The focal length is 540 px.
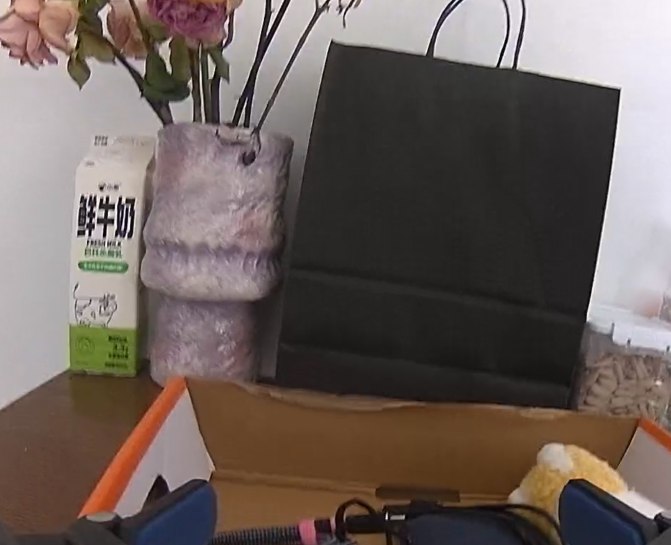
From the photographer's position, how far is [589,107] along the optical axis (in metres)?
0.40

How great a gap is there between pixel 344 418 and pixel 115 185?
313 mm

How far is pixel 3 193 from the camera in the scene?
0.60m

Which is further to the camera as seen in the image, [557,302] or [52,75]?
[52,75]

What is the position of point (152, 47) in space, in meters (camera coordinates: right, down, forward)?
(-0.165, -0.203, 0.431)

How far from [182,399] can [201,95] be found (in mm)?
259

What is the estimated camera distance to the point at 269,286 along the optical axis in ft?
1.55

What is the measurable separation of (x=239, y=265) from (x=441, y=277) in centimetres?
16.9

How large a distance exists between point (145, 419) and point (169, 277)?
0.21 meters

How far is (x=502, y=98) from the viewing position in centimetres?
42.0

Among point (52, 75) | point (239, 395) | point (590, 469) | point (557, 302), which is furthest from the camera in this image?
point (52, 75)

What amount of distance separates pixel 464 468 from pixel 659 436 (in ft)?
0.47

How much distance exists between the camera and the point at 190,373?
46.5 centimetres

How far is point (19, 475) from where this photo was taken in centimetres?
29.7

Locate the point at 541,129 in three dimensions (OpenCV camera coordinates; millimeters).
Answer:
(166, -123, 412)

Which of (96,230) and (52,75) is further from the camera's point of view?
(52,75)

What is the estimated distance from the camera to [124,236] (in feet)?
1.58

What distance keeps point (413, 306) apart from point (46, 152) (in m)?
0.48

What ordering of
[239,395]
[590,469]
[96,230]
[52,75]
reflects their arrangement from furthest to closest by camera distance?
[52,75]
[96,230]
[239,395]
[590,469]

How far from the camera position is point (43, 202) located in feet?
1.94

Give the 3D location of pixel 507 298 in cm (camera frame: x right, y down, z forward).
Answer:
(14.1, 1.9, 42.8)

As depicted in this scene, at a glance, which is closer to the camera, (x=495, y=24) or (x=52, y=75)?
(x=495, y=24)

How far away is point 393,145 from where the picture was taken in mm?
435
